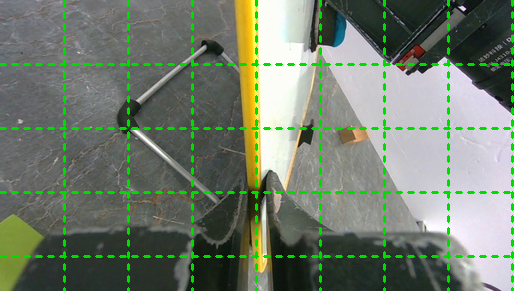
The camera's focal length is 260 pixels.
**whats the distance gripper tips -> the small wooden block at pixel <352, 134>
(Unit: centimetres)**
34.5 cm

